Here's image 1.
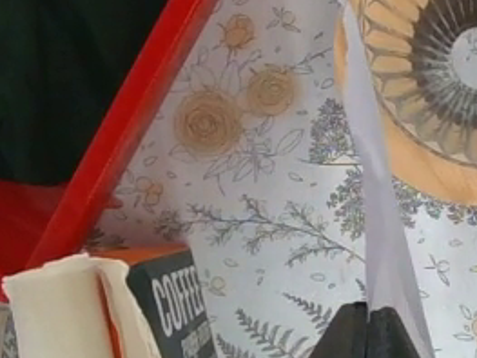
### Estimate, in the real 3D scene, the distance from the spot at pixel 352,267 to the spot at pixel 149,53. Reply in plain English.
Best guess: 164 mm.

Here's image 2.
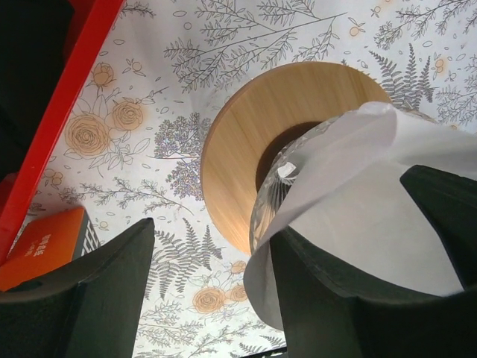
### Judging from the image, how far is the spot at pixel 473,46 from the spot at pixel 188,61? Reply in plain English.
The distance is about 295 mm.

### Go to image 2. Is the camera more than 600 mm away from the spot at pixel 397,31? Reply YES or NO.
NO

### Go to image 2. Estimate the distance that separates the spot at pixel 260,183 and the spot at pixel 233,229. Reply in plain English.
Roughly 32 mm.

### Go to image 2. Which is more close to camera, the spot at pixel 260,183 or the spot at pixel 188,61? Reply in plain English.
That's the spot at pixel 260,183.

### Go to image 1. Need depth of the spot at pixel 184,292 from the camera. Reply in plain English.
It's 412 mm away.

